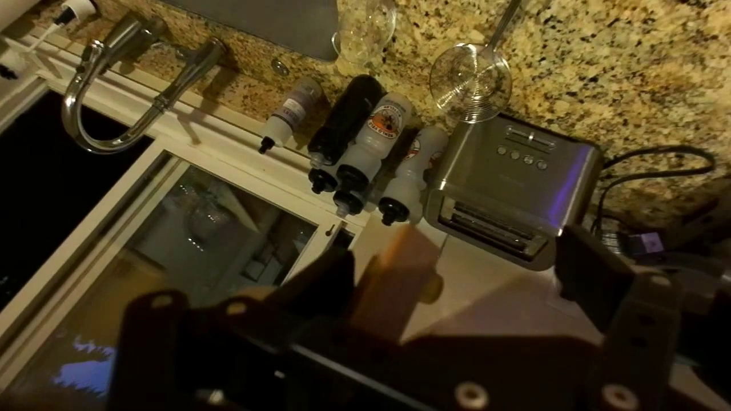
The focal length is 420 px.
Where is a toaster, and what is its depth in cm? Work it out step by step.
Pixel: (514, 178)
Endpoints: (442, 156), (583, 215)
Apparent size = √((583 - 442)² + (215 - 156)²) = 153 px
True size ≈ 25.2 cm
Distance = focal length · true size / apparent size = 420 · 25.2 / 153 = 69.2 cm
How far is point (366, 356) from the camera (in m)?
0.084
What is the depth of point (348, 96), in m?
0.862
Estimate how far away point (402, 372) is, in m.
0.076
